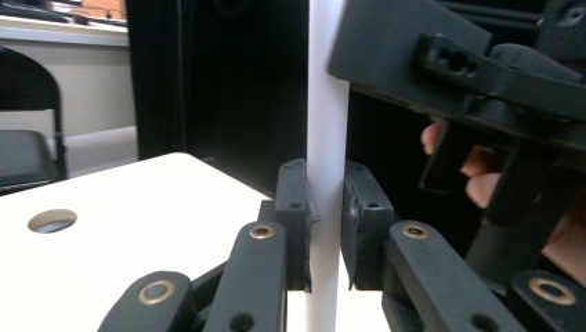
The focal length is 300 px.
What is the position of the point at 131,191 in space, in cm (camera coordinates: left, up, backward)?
(23.9, -3.8, -44.3)

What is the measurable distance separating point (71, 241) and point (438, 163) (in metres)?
0.39

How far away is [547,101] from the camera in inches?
2.59

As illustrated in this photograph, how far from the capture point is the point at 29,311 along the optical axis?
26.0 cm

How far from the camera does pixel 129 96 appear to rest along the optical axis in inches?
63.28

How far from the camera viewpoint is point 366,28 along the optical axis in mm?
74

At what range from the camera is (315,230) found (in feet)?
0.33

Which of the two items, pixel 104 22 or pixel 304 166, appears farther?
pixel 104 22

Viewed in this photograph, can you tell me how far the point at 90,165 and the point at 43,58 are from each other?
470 millimetres

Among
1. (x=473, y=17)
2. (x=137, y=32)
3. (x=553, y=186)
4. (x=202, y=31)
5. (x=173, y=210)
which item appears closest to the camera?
(x=553, y=186)

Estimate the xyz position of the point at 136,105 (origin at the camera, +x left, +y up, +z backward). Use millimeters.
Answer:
(701, 270, -1332)

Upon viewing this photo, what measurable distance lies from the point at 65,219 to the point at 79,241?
0.06 m

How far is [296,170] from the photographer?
10.6 cm

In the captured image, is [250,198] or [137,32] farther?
[137,32]

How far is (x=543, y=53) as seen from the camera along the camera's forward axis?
0.433 feet

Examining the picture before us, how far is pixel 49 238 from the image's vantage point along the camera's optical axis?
0.34 m

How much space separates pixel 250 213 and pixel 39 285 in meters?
0.25

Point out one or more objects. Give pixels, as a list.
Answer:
- strip [328, 83]
